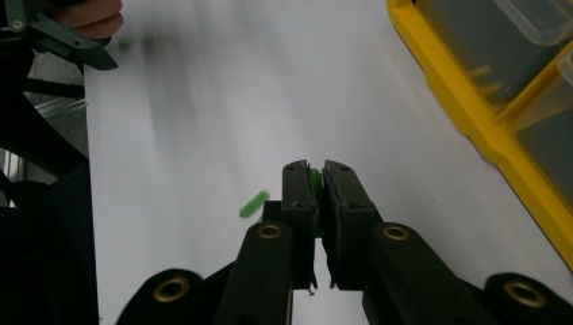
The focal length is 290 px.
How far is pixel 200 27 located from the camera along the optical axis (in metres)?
0.304

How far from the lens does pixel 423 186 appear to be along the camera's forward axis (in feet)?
0.677

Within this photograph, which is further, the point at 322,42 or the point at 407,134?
the point at 322,42

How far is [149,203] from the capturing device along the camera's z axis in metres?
0.240

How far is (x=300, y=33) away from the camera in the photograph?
27.9cm

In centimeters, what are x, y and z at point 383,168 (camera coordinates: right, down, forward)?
(7.1, 0.4, 21.6)

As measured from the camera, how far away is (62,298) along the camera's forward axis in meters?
0.277

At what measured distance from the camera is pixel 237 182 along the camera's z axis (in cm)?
23.3

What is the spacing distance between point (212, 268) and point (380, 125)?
16.6 cm

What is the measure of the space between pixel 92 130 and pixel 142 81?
0.066 metres

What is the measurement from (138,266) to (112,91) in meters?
0.177

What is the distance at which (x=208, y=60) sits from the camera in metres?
0.286

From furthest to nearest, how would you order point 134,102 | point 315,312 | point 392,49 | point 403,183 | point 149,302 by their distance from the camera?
point 134,102, point 392,49, point 403,183, point 315,312, point 149,302

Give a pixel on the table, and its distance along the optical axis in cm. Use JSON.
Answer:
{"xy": [197, 179], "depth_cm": 24.0}

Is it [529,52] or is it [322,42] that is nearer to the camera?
[529,52]

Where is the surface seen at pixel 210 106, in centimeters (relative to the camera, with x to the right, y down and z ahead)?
(-6.9, -5.1, 26.6)

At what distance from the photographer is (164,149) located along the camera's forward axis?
25.7cm

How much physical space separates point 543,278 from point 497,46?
0.456 feet
